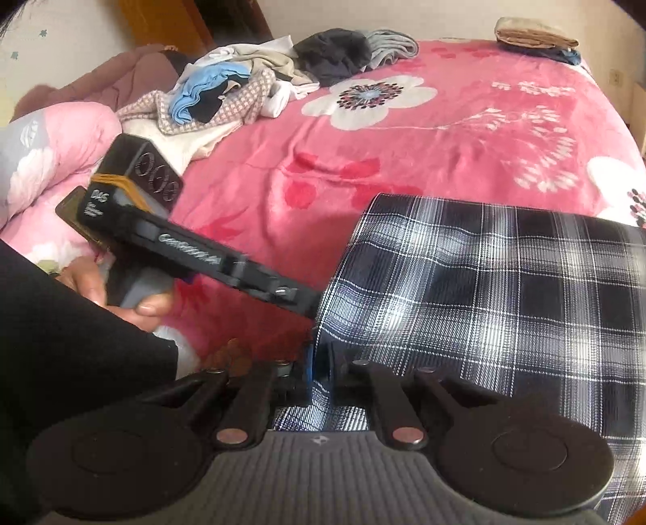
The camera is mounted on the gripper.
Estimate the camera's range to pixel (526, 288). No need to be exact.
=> 15 cm from the camera.
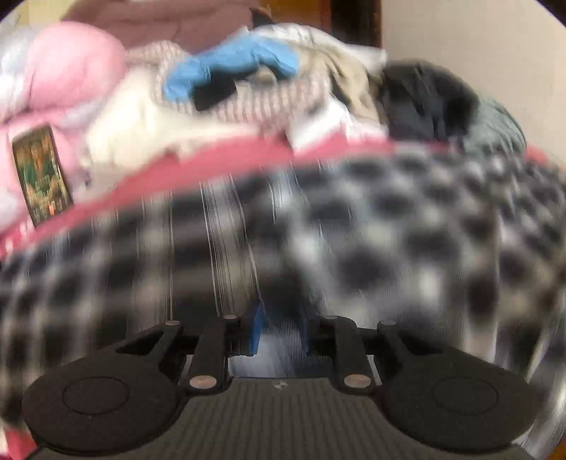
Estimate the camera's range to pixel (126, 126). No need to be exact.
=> 26 cm from the camera.
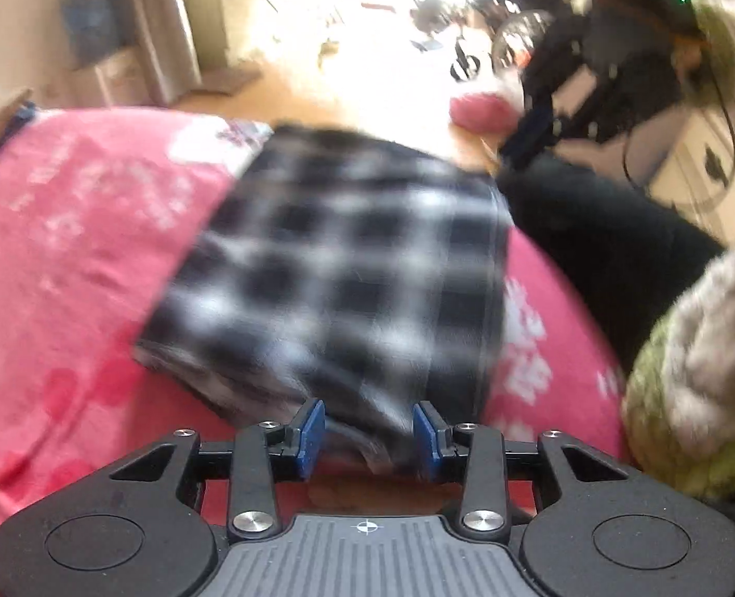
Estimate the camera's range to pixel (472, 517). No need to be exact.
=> 6 cm from the camera.
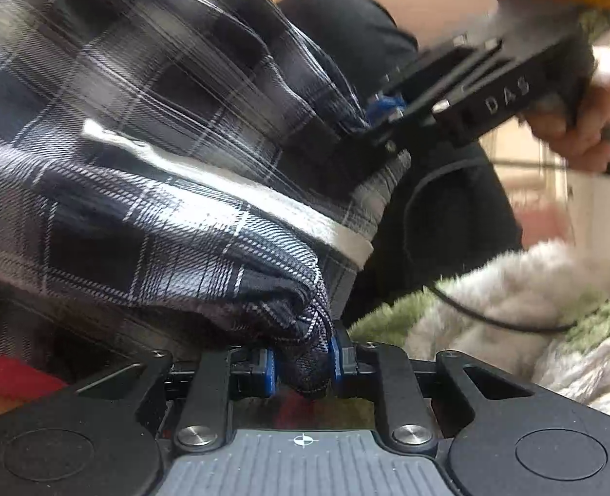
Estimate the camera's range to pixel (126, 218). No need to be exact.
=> 9 cm from the camera.
